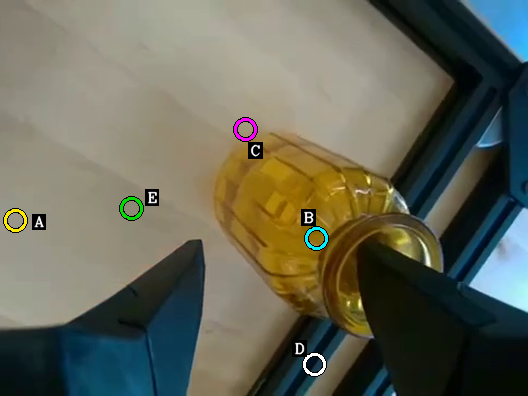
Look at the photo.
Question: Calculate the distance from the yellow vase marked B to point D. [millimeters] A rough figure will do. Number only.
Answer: 142

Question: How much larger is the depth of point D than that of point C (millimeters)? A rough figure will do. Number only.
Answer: 29

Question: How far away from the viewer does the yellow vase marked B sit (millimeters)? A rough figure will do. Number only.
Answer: 107

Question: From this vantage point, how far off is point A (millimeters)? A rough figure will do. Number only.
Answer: 168

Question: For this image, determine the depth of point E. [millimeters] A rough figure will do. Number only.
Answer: 182

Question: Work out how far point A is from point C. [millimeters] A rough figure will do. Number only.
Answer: 124

